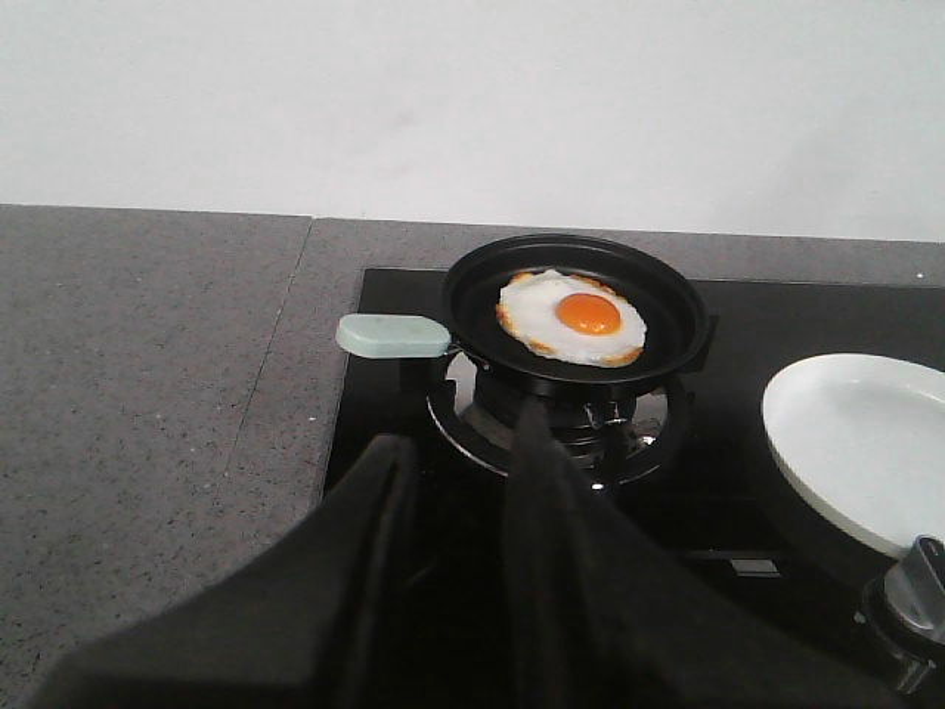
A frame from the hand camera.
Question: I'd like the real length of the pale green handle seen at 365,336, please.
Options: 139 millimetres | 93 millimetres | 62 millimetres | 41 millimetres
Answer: 62 millimetres

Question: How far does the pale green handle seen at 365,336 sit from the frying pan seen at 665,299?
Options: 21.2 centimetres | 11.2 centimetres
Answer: 21.2 centimetres

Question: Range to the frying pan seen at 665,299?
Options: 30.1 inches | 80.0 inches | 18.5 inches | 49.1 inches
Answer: 18.5 inches

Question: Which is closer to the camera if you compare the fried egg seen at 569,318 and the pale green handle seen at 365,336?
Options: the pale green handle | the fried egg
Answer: the pale green handle

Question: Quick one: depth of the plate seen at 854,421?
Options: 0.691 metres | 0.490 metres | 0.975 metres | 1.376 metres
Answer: 0.490 metres

